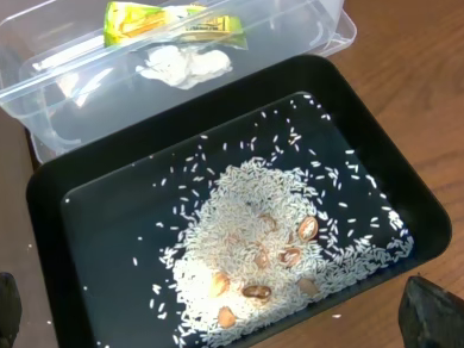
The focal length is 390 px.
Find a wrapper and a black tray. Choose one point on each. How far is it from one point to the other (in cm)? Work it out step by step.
Wrapper: at (171, 24), depth ≈ 27.6 cm
Black tray: at (83, 229), depth ≈ 32.0 cm
Offset across the image ≈ 17.1 cm
Depth offset = 32.0 - 27.6 = 4.4 cm
Distance = sqrt(offset across the image^2 + depth offset^2) = sqrt(17.1^2 + 4.4^2) = 17.7 cm
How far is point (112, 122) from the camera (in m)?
0.348
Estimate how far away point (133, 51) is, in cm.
29.5
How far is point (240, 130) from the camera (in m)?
0.339
